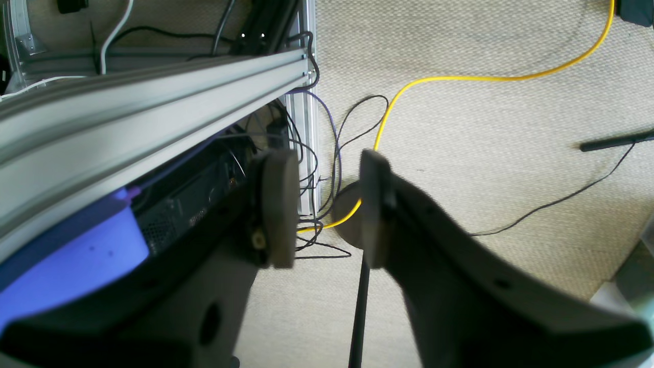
[INFO] estimated 3D distance, pixel (113, 264) to the carpet seen at (486, 153): 0.685 metres
[INFO] pixel (488, 240) depth value: 0.738 metres
[INFO] closer: pixel (184, 270) or the carpet seen at (486, 153): pixel (184, 270)
